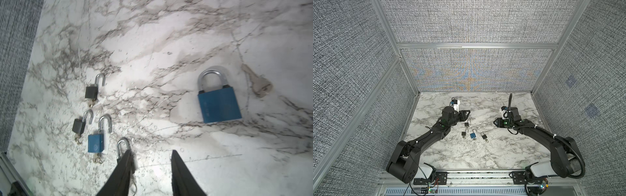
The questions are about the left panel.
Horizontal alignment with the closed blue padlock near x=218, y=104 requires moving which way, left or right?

Right.

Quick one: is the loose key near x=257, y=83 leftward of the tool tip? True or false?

False.

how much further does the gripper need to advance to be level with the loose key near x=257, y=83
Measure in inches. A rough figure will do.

3in.

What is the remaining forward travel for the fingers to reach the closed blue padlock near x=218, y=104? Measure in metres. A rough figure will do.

0.06m.

